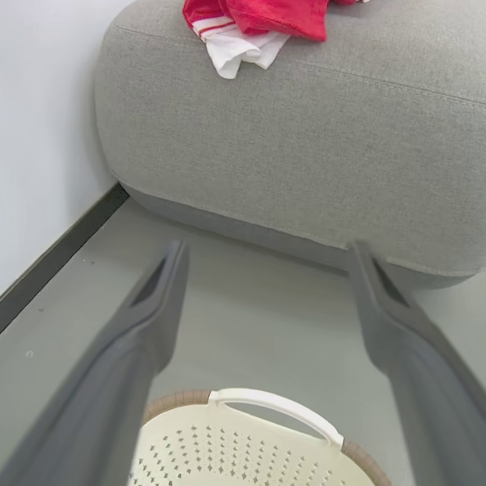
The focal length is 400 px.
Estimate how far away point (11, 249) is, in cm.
49.0
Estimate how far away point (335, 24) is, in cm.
42.3
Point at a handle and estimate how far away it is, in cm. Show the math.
Pixel: (266, 400)
Edge pixels: (218, 390), (338, 433)
Size in the image = sqrt((338 - 218)^2 + (433 - 390)^2) = 127 px
Physical size: about 9.9 cm
Depth = focal length * physical size / size in the image = 400 * 9.9 / 127 = 31.2 cm
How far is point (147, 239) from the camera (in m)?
0.639
